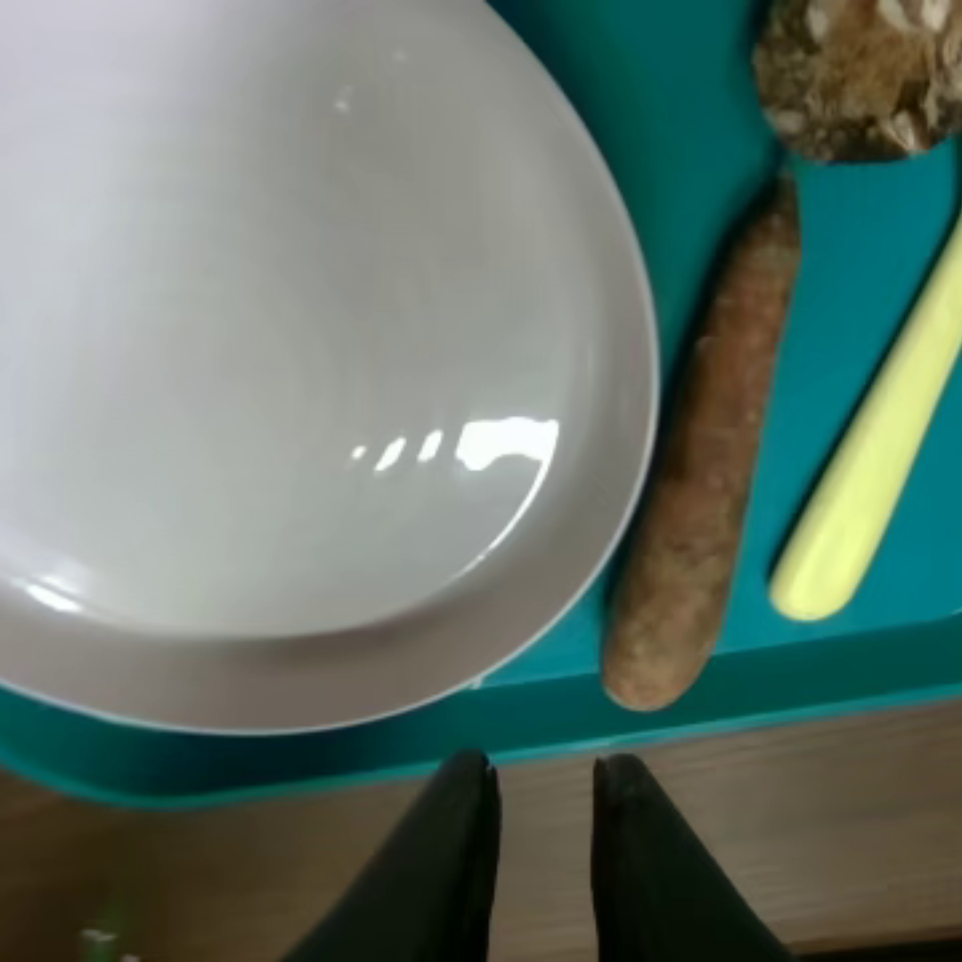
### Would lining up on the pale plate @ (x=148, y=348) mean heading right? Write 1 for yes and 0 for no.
0

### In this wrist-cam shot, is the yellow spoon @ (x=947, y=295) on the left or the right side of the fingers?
right

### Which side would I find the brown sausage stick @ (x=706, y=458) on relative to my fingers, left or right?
right

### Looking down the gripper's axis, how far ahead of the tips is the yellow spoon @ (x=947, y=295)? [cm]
10.3 cm

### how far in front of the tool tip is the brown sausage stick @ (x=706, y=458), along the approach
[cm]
9.0 cm

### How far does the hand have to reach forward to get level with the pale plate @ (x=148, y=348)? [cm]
10.0 cm

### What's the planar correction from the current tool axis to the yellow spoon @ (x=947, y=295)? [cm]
right: 8.1 cm; up: 2.9 cm

